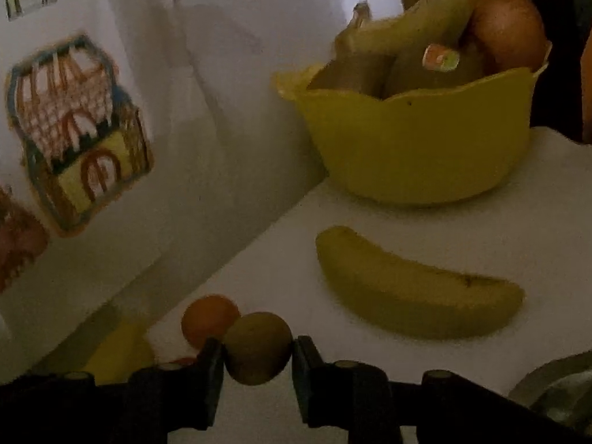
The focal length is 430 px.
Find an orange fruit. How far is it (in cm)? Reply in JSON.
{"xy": [208, 317], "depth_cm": 22.5}
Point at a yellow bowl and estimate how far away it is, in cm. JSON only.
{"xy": [418, 145], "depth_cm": 23.4}
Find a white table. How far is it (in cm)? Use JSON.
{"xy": [585, 225], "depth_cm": 21.5}
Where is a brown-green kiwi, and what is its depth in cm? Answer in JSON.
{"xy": [257, 343], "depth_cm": 13.8}
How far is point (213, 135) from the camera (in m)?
0.294
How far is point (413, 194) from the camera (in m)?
0.270
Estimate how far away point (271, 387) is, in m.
0.200
